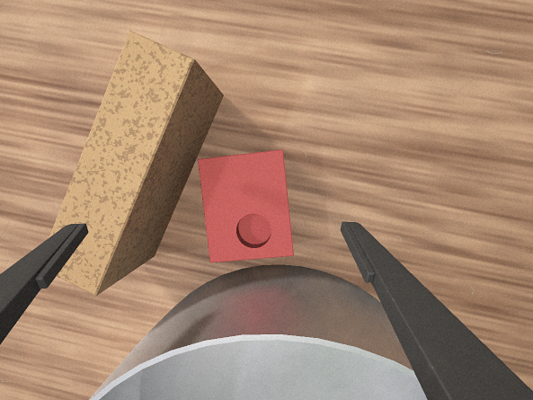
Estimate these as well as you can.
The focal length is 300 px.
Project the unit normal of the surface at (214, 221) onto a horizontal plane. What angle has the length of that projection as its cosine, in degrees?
90

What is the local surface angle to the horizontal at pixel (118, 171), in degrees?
0

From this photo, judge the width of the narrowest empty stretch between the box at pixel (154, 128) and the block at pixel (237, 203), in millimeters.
9

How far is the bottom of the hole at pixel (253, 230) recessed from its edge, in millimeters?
9

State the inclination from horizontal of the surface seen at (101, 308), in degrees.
0

